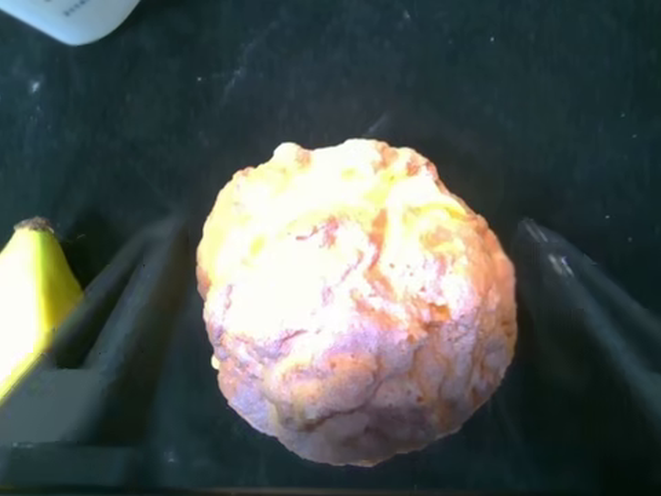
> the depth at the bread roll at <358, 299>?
about 83 mm
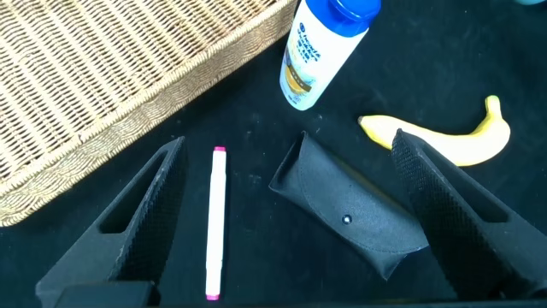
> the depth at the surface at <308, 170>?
about 277 mm
